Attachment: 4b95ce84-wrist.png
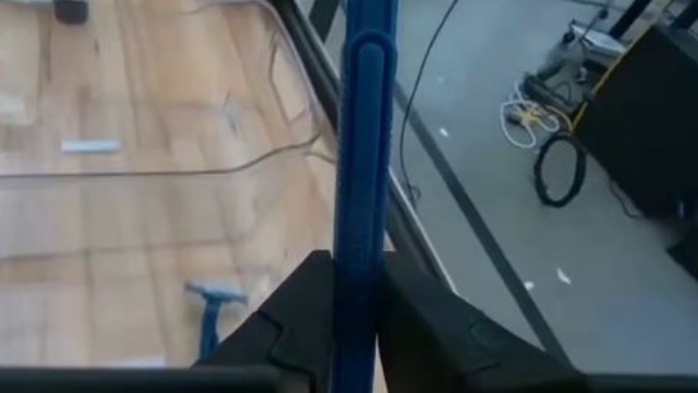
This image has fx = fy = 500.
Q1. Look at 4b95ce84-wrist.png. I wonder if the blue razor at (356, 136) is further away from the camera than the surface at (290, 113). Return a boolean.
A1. false

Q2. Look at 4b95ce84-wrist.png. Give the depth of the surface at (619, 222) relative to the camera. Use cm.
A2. approximately 211.8 centimetres

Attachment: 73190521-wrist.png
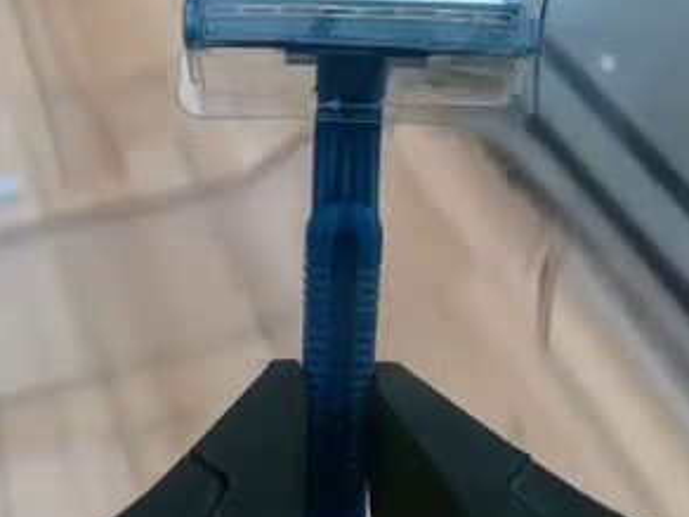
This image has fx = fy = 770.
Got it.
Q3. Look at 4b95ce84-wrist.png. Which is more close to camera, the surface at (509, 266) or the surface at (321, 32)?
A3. the surface at (321, 32)

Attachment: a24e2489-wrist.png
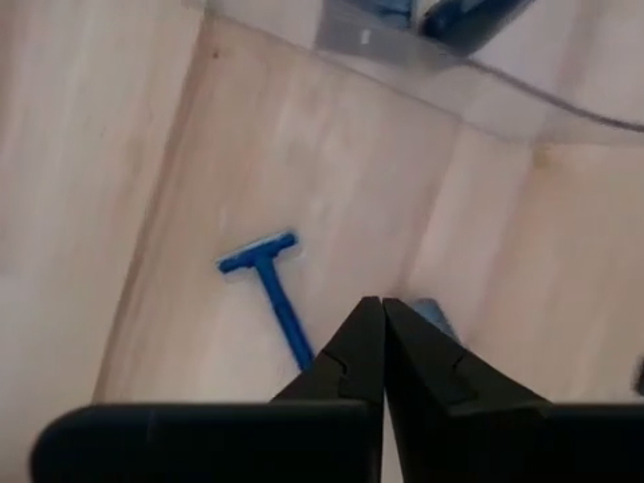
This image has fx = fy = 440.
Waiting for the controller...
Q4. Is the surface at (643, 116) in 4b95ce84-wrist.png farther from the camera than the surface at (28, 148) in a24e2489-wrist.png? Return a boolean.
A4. true

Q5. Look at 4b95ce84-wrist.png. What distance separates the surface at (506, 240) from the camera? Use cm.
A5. approximately 180.2 centimetres

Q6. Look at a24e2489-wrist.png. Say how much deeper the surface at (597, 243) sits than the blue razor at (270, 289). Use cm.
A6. approximately 4.3 centimetres

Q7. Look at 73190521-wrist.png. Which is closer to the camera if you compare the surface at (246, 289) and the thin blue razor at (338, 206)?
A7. the thin blue razor at (338, 206)

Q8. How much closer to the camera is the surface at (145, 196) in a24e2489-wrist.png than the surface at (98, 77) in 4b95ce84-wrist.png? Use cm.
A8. 20.4 centimetres

